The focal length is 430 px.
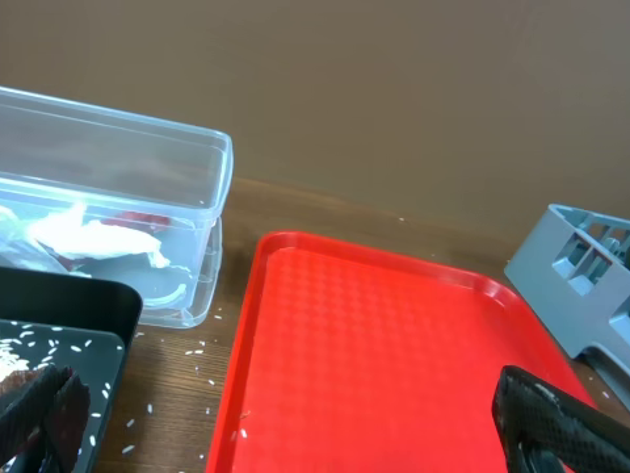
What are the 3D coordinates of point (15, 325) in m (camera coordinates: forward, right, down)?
(0.284, -0.210, 0.062)

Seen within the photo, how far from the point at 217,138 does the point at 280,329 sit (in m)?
0.20

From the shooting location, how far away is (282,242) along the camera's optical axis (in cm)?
46.6

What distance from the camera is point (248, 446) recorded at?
261mm

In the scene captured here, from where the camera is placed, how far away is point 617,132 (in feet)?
2.01

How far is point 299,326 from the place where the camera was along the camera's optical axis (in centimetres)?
36.7

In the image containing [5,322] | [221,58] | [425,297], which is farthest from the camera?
[221,58]

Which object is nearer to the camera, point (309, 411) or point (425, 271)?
point (309, 411)

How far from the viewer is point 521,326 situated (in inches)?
17.76

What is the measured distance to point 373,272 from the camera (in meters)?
0.47

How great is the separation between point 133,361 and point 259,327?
10.3 centimetres

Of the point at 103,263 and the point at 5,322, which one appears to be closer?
the point at 5,322

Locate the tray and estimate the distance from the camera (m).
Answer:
(277, 381), 0.309 m

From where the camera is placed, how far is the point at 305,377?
320 mm

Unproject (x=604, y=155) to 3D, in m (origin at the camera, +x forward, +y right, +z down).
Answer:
(0.628, 0.412, -0.115)

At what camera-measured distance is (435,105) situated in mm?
575

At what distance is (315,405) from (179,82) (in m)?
0.43

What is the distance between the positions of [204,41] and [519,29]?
388mm
